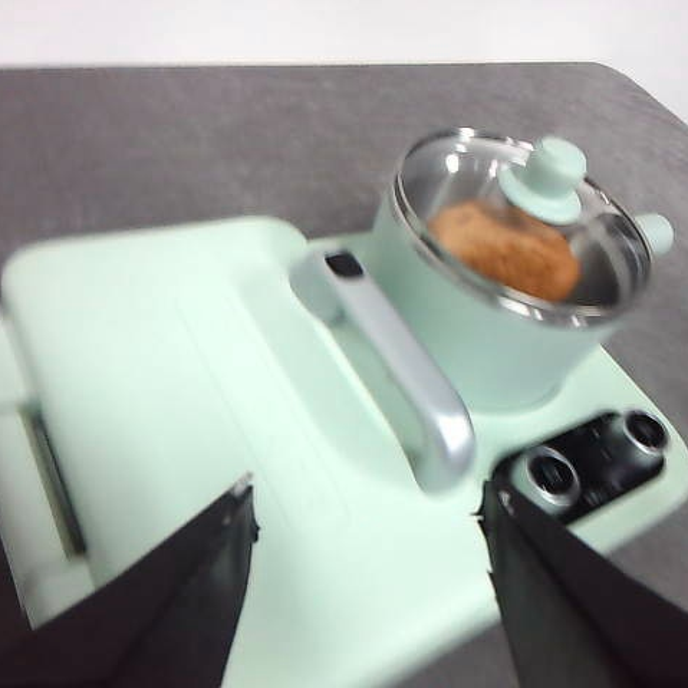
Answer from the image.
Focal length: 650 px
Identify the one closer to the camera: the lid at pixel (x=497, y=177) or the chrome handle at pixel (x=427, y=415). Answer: The chrome handle.
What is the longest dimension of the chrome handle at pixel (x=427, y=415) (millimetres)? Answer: 133 mm.
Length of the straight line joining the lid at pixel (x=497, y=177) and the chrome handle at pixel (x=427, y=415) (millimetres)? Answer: 151 mm.
